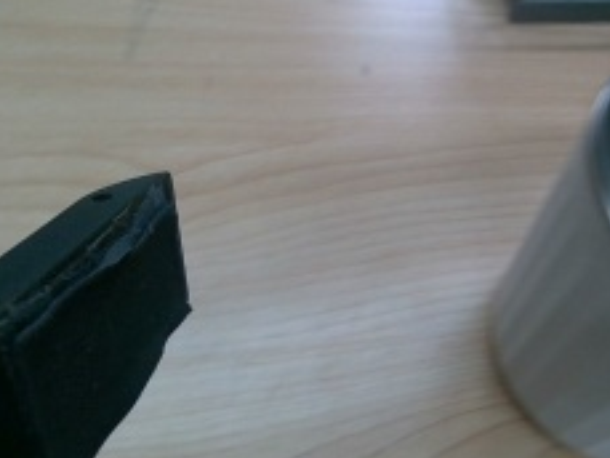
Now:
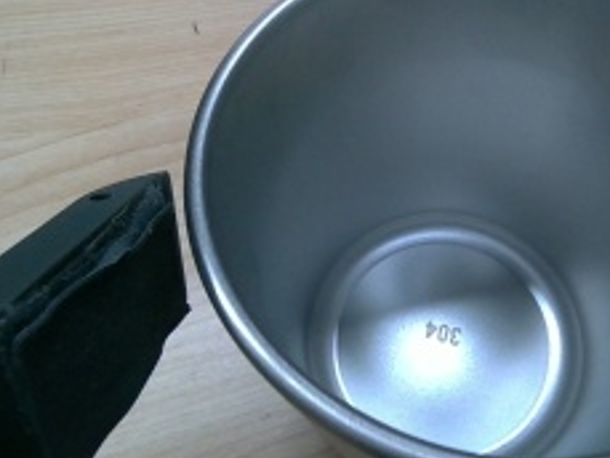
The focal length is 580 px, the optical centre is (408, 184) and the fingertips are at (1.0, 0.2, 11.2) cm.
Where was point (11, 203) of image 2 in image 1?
[226, 198]
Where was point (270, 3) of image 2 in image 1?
[425, 57]
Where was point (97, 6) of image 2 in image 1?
[281, 41]
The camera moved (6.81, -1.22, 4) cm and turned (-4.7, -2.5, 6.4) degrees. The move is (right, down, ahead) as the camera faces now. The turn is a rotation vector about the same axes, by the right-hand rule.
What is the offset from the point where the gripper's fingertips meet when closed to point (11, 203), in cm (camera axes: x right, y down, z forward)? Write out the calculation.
In image 1: (226, 198)
Lens distortion: small
Without the rotation = (226, 198) rotated by (4.7, 2.5, -6.4) degrees = (253, 169)
Disparity in x = 253 - 11 = 242 px
Pixels from centre = 253 - 408 = -155 px
Depth = (focal length * move right - pixels from centre * move ahead) / disparity = (580 * 6.81 - (-155) * 4) / 242 = (3949.8 - (-620)) / 242 = 4569.8 / 242 = 18.9 cm
Right of the camera = (x - centre x) * depth / focal length = (11 - 408) * 18.9 / 580 = -12.9 cm
Down from the camera = (y - centre y) * depth / focal length = (203 - 184) * 18.9 / 580 = 0.6 cm
Offset = (right, down, depth) - fingertips = (-12.9, 0.6, 18.9) - (1.0, 0.2, 11.2) = (-13.9, 0.4, 7.7) cm
Between the fingers? no
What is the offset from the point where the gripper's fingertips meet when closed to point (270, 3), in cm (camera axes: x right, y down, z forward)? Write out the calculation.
In image 1: (425, 57)
Lens distortion: small
Without the rotation = (425, 57) rotated by (4.7, 2.5, -6.4) degrees = (434, 3)
Disparity in x = 434 - 270 = 164 px
Pixels from centre = 434 - 408 = 26 px
Depth = (focal length * move right - pixels from centre * move ahead) / disparity = (580 * 6.81 - 26 * 4) / 164 = (3949.8 - 104) / 164 = 3845.8 / 164 = 23.5 cm
Right of the camera = (x - centre x) * depth / focal length = (270 - 408) * 23.5 / 580 = -5.6 cm
Down from the camera = (y - centre y) * depth / focal length = (3 - 184) * 23.5 / 580 = -7.3 cm
Offset = (right, down, depth) - fingertips = (-5.6, -7.3, 23.5) - (1.0, 0.2, 11.2) = (-6.6, -7.5, 12.3) cm
Between the fingers? no
